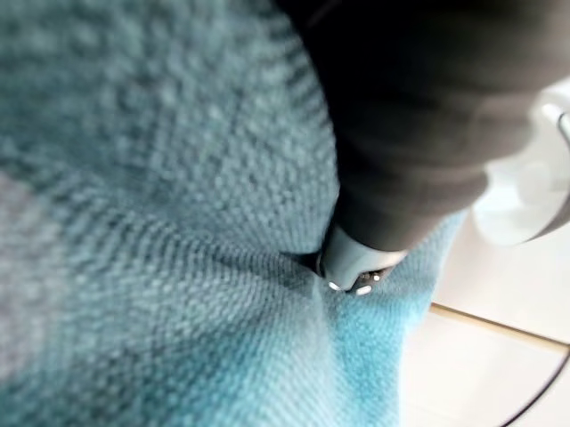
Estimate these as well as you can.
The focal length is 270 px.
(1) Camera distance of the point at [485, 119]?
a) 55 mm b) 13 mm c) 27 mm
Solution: a)
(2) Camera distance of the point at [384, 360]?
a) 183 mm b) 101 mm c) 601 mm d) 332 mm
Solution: b)
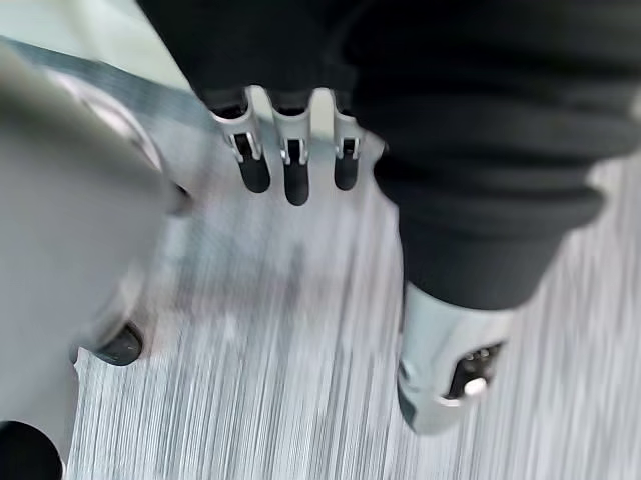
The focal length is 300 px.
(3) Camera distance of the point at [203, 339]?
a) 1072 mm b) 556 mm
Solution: b)
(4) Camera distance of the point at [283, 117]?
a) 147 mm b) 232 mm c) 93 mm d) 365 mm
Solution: a)
